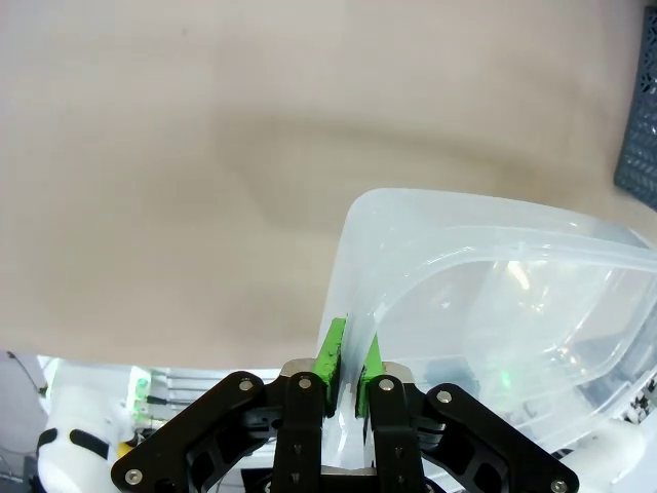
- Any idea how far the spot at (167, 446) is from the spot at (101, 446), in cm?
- Straight line: 42.8 centimetres.
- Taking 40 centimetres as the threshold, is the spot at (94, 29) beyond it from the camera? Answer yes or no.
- No.
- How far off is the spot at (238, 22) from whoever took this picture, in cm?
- Close to 23.7 centimetres.
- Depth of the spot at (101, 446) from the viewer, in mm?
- Looks like 365 millimetres.
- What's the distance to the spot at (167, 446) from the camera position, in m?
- 0.079 metres, roughly.
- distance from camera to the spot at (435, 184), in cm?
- It's about 34.2 centimetres away.
